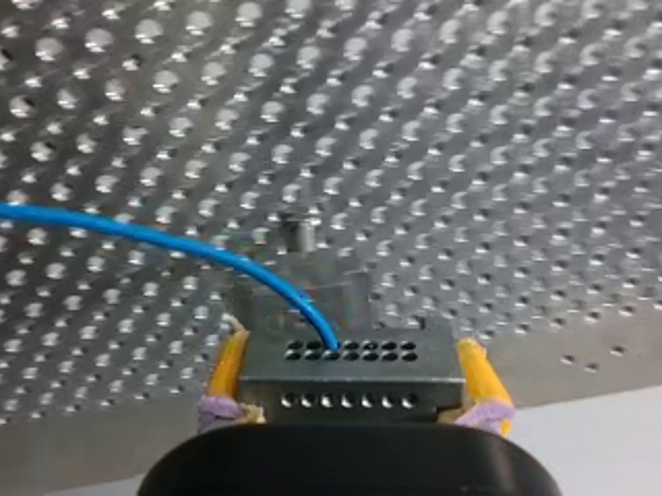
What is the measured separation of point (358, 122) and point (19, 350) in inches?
8.45

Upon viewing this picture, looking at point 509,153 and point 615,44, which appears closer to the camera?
point 615,44

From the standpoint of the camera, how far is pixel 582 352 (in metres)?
0.366

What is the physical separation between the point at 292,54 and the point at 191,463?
0.694ft

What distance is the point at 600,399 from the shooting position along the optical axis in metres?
0.397

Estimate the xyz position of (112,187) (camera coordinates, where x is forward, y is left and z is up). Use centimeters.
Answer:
(28.7, 9.9, 2.8)

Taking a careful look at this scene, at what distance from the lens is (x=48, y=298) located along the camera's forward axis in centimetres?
31.6

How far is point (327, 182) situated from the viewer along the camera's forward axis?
294 mm

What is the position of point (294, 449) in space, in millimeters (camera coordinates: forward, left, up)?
(79, 5, -26)

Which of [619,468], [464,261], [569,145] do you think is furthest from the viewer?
[619,468]

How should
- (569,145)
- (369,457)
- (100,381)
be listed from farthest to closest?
(100,381) > (569,145) > (369,457)

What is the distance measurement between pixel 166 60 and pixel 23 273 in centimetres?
13.2

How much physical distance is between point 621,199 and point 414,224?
0.346 feet

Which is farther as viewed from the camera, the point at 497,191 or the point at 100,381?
the point at 100,381

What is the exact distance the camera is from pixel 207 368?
350 mm

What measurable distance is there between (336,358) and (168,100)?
18.2 cm

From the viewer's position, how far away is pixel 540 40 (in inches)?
10.45

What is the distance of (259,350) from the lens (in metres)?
0.121

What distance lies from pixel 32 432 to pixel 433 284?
0.248 metres

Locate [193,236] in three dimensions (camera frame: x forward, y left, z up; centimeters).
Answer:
(30.3, 6.7, 0.5)

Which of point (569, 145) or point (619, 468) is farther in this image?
point (619, 468)

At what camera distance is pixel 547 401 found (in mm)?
386

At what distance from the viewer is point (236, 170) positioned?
28.6 cm
